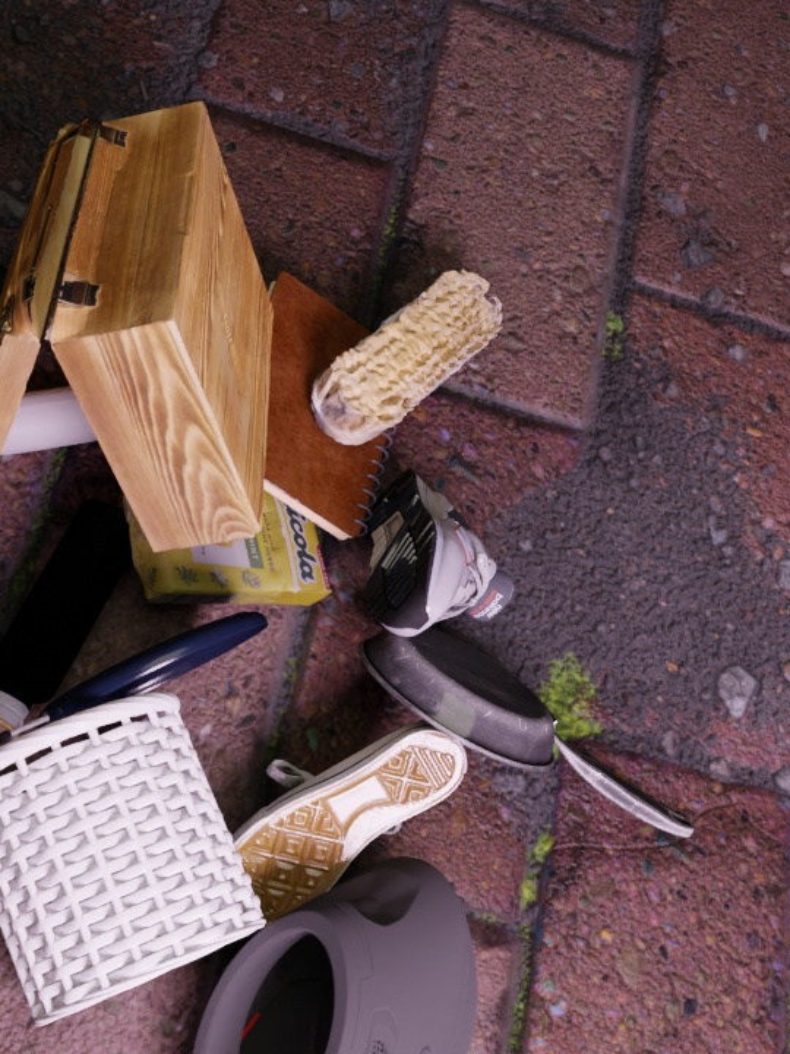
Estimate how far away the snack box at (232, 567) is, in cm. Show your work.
Opposite edges: (132, 561), (322, 541)
Physical span ≈ 16.6 cm
Span in the image = sqrt((322 - 132)^2 + (561 - 541)^2) = 191 px
Focal length ≈ 1340 px
Distance = focal length * physical span / span in the image = 1340 * 16.6 / 191 = 116.5 cm
